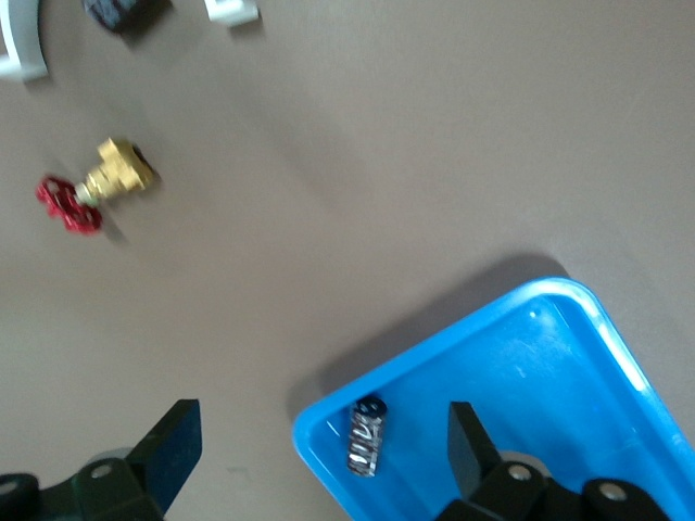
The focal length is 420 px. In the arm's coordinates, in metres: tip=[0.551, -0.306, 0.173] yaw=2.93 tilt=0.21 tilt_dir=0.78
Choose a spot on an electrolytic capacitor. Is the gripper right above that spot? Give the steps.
Electrolytic capacitor: at (367, 420)
Where the gripper would land: (363, 285)
Gap right in the image ≈ 0.004 m
Gap up in the image ≈ -0.104 m
Image right, in the arm's axes = (cos(yaw), sin(yaw)) = (cos(2.93), sin(2.93)) = (-0.978, 0.210)
Image up, in the arm's axes = (-sin(yaw), cos(yaw)) = (-0.210, -0.978)
Move = gap right × image right + gap up × image up = 0.004 × (-0.978, 0.210) + (-0.104) × (-0.210, -0.978) = (0.018, 0.103) m
Target = tip + move = (0.551, -0.306) + (0.018, 0.103) = (0.569, -0.203) m
Distance to move = √(0.018² + 0.103²) = 0.105 m
Lined up (within 0.02 m)? 0.105 ≥ 0.02, so no
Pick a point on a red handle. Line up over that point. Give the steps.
Red handle: at (54, 190)
Where the gripper would land: (363, 285)
Gap right in the image ≈ -0.227 m
Gap up in the image ≈ 0.081 m
Image right, in the arm's axes = (cos(yaw), sin(yaw)) = (cos(2.93), sin(2.93)) = (-0.978, 0.210)
Image up, in the arm's axes = (-sin(yaw), cos(yaw)) = (-0.210, -0.978)
Move = gap right × image right + gap up × image up = -0.227 × (-0.978, 0.210) + 0.081 × (-0.210, -0.978) = (0.205, -0.127) m
Target = tip + move = (0.551, -0.306) + (0.205, -0.127) = (0.756, -0.433) m
Distance to move = √(0.205² + (-0.127)²) = 0.241 m
Already lined up (within 0.02 m)? 0.241 ≥ 0.02, so no
